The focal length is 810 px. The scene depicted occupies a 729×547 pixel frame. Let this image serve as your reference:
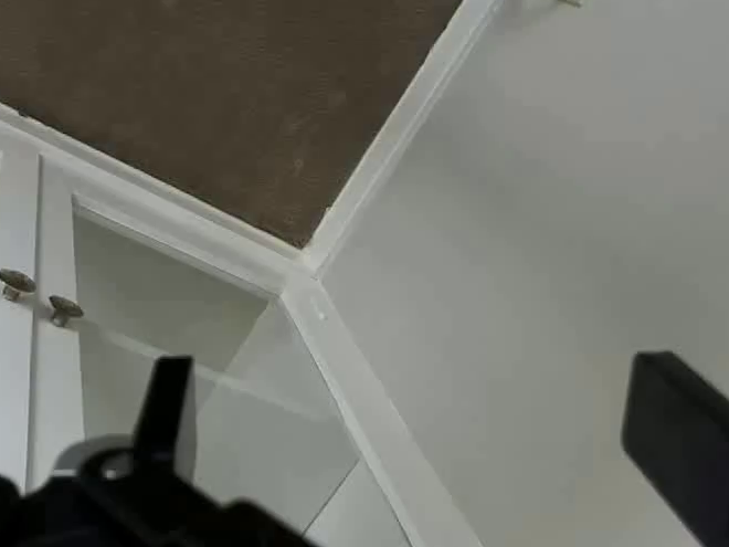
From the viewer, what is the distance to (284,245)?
1.149 meters

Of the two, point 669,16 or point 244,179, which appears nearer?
point 669,16

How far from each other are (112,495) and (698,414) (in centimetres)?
9.7

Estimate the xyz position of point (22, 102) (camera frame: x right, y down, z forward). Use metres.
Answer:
(-0.418, -0.210, 0.951)

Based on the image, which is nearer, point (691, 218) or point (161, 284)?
point (691, 218)

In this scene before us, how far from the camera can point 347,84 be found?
1.066m

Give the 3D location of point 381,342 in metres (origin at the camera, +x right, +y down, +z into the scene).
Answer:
(0.017, 0.078, 0.929)

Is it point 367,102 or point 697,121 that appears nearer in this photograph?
point 697,121

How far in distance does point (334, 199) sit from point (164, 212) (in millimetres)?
247

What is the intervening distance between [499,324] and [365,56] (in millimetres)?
447

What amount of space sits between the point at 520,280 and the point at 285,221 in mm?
466

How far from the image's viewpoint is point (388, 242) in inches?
38.42

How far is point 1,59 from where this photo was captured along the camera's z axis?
0.918 meters

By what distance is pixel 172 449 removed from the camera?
12.3 cm

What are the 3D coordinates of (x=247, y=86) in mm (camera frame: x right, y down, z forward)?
(-150, -239, 1029)

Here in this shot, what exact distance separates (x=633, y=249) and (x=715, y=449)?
55.7 cm

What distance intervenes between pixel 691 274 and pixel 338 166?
0.592m

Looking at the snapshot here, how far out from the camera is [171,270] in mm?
1067

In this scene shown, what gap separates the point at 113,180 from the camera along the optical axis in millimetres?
1002

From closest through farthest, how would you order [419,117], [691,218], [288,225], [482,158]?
1. [691,218]
2. [482,158]
3. [419,117]
4. [288,225]

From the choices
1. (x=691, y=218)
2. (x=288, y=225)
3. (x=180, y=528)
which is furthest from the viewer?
(x=288, y=225)

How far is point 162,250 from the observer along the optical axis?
1035 mm

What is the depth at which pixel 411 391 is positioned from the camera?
855mm
